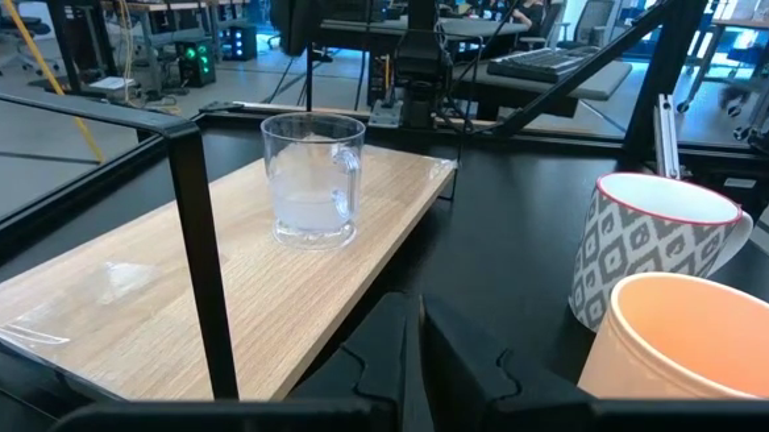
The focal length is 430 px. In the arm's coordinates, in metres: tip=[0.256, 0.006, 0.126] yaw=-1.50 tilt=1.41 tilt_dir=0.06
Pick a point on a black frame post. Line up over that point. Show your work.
Black frame post: pixel (206, 250)
Where the gripper would land: below the picture
Gap right in the picture ≈ -0.061 m
Gap up in the picture ≈ 0.022 m
Picture right, in the arm's axes = (cos(yaw), sin(yaw)) = (cos(-1.50), sin(-1.50)) = (0.071, -0.997)
Picture up, in the arm's axes = (-sin(yaw), cos(yaw)) = (0.997, 0.071)
Move = gap right * picture right + gap up * picture up = -0.061 * (0.071, -0.997) + 0.022 * (0.997, 0.071) = (0.018, 0.062) m
New position = tip + move = (0.256, 0.006) + (0.018, 0.062) = (0.274, 0.068) m
Length of the move = sqrt(0.018^2 + 0.062^2) = 0.065 m
Lined up already (within 0.02 m)? 0.065 >= 0.02, so no
